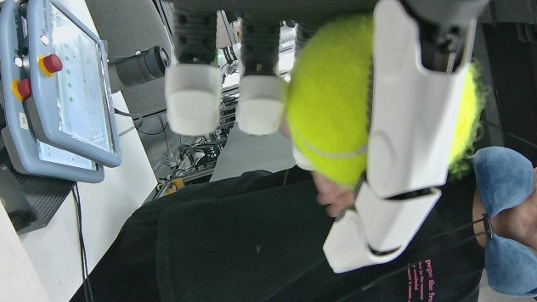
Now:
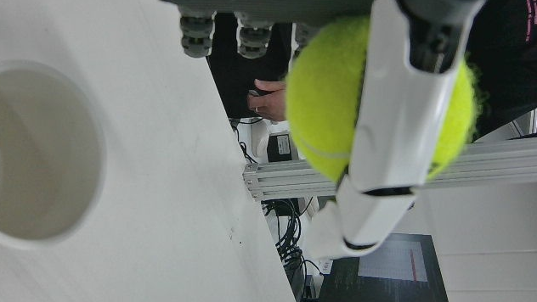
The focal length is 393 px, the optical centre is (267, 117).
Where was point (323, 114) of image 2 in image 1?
moved
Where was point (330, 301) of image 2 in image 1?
out of view
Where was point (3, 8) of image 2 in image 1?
out of view
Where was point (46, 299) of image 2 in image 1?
out of view
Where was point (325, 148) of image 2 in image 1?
moved
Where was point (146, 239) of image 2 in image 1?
out of view
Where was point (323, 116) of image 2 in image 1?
moved
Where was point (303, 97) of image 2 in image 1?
moved
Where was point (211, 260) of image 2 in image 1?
out of view
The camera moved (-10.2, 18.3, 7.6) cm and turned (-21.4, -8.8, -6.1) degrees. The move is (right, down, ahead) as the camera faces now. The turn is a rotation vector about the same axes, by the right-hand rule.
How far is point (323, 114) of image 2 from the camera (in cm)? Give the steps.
Same point in image 1: it moved, so can't triangulate
Depth by eye: about 11.0 cm
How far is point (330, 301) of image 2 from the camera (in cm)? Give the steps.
Same point in image 1: out of view, so can't triangulate
Depth by eye: about 103.2 cm
